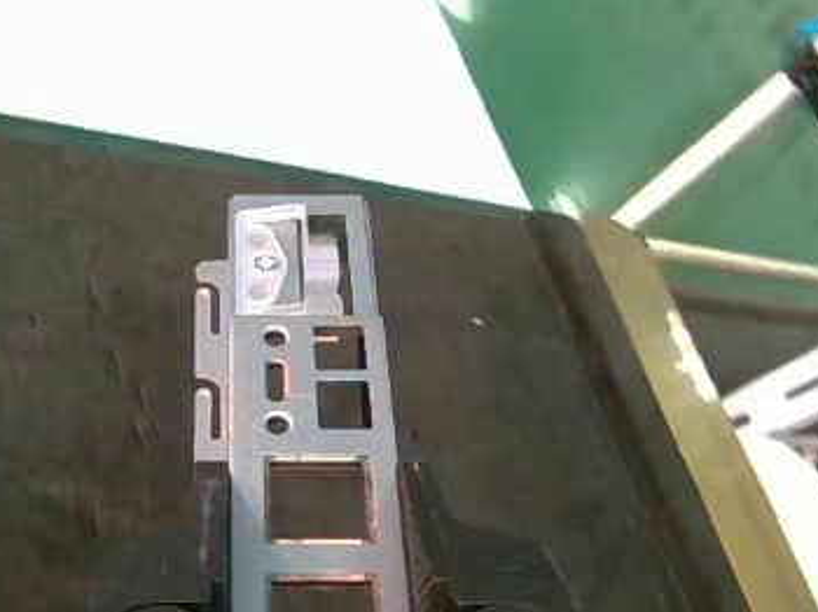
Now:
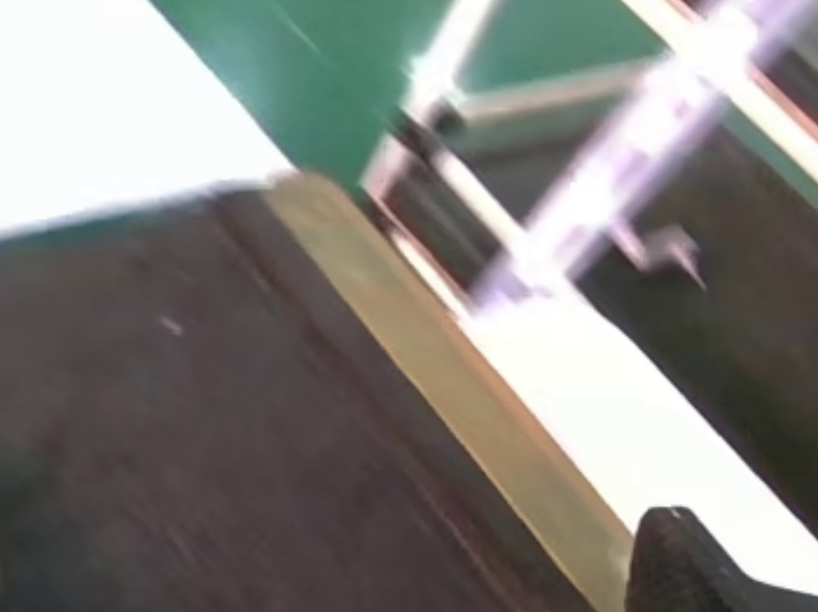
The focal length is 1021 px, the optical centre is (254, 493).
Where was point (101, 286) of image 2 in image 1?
[423, 254]
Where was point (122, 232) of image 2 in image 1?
[452, 211]
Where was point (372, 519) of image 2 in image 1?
[619, 578]
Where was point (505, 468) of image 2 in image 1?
[749, 577]
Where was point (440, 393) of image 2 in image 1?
[705, 480]
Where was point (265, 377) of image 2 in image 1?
[550, 400]
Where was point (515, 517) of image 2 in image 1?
out of view
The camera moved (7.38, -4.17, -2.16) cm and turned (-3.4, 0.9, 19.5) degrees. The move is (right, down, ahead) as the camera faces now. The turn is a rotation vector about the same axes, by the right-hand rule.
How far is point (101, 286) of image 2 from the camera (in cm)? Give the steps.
Same point in image 1: (423, 254)
Lens distortion: small
With the camera's turn undone = (423, 254) rotated by (3.4, -0.9, -19.5) degrees = (309, 150)
Shift in x = 309 - 101 = 208 px
Pixels from centre = 309 - 254 = 55 px
Depth = (focal length * move right - pixels from centre * move ahead) / shift = (1021 * 7.38 - 55 * (-2.16)) / 208 = (7534.98 - (-118.8)) / 208 = 7653.78 / 208 = 36.8 cm
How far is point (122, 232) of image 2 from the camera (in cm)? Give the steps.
Same point in image 1: (452, 211)
Lens distortion: small
With the camera's turn undone = (452, 211) rotated by (3.4, -0.9, -19.5) degrees = (322, 98)
Shift in x = 322 - 122 = 200 px
Pixels from centre = 322 - 254 = 68 px
Depth = (focal length * move right - pixels from centre * move ahead) / shift = (1021 * 7.38 - 68 * (-2.16)) / 200 = (7534.98 - (-146.88)) / 200 = 7681.86 / 200 = 38.4 cm
